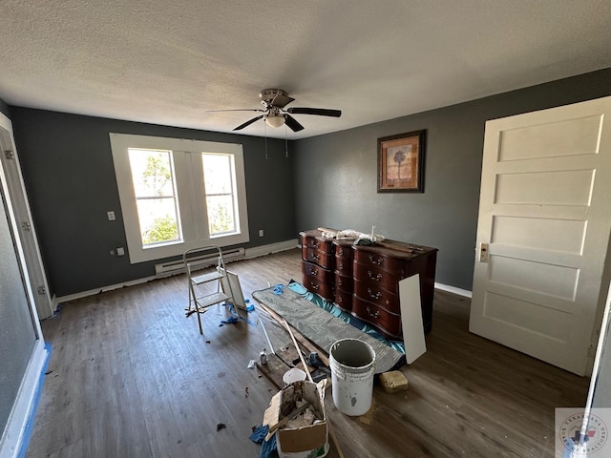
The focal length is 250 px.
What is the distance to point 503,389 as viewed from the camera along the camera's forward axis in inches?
72.5

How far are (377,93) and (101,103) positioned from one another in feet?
10.0

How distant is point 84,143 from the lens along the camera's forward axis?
11.0 feet

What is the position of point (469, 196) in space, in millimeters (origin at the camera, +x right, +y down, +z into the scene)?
(2042, -411, 3102)

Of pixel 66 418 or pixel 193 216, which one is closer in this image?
pixel 66 418

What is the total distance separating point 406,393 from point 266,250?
162 inches

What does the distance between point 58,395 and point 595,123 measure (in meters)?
4.34

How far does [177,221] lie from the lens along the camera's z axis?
14.1 feet

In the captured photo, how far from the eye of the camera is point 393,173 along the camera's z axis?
12.6 feet

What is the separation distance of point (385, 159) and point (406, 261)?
220 cm

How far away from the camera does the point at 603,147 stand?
5.52 feet

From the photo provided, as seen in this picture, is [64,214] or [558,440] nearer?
[558,440]

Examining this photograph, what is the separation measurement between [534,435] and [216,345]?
245 centimetres

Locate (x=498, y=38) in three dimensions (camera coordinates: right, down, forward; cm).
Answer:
(128, -126, 165)

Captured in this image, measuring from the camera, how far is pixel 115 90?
2396 mm

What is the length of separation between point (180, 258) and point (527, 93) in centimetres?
516

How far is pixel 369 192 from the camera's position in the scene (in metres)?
4.25

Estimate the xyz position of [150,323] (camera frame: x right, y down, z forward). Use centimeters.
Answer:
(-177, 109, 284)

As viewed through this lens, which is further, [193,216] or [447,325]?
[193,216]

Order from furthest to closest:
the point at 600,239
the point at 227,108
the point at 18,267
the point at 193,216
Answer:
the point at 193,216 → the point at 227,108 → the point at 18,267 → the point at 600,239

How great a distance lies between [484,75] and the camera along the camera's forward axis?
226 cm

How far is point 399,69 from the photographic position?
81.4 inches

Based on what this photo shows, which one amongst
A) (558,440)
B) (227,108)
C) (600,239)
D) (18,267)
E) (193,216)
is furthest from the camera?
(193,216)
